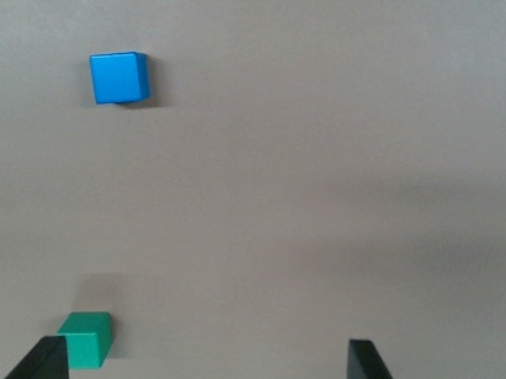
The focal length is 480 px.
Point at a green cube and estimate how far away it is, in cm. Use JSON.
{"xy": [88, 339], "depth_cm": 55.6}
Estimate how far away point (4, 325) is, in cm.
60.6
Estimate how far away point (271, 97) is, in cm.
54.0
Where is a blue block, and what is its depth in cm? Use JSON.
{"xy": [118, 78], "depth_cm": 48.7}
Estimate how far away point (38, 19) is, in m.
0.52
